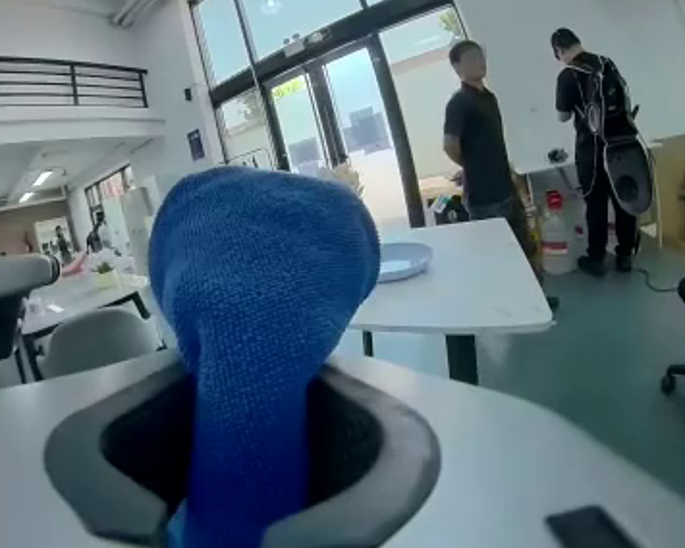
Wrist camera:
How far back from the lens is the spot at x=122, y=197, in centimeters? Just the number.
406.0

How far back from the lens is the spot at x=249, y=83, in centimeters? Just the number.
327.6

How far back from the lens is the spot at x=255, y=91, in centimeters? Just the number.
331.6

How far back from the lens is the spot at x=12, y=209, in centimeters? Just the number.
386.8

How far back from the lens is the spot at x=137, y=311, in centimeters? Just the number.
112.4

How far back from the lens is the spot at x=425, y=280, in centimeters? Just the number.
73.9

